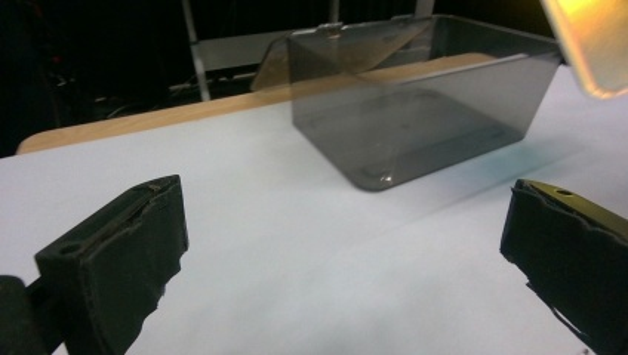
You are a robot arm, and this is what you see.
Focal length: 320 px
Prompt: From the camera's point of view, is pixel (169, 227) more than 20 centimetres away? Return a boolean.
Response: false

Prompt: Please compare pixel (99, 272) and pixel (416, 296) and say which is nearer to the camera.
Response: pixel (99, 272)

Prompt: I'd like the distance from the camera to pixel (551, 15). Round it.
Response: 20 centimetres

